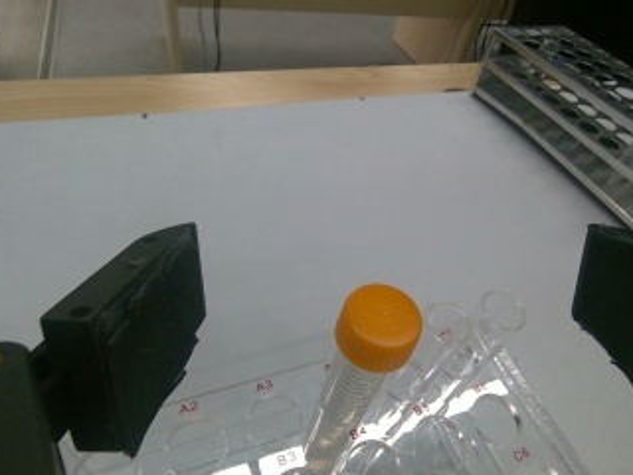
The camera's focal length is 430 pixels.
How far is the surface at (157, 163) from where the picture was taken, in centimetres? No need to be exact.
32
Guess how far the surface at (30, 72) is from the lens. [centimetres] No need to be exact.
163
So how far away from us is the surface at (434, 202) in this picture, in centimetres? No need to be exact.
33
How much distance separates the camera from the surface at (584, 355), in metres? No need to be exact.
0.25
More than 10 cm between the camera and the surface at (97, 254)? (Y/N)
Y
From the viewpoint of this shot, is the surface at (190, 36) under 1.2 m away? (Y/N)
N
